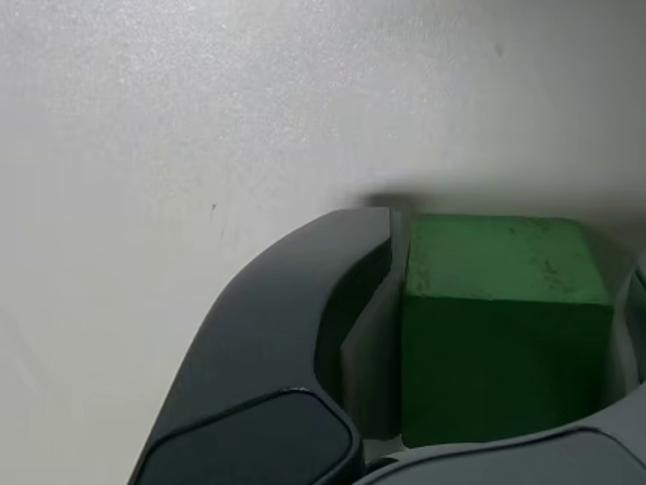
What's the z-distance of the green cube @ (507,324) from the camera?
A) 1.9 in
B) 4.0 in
B) 4.0 in
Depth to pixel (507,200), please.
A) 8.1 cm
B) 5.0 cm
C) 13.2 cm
C) 13.2 cm
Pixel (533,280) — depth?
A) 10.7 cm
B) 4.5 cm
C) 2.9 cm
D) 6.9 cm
A) 10.7 cm
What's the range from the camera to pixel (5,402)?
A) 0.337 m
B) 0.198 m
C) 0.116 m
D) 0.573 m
B) 0.198 m
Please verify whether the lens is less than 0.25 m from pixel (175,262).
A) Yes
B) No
A) Yes
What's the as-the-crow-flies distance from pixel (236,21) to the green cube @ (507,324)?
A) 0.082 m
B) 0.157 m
A) 0.082 m
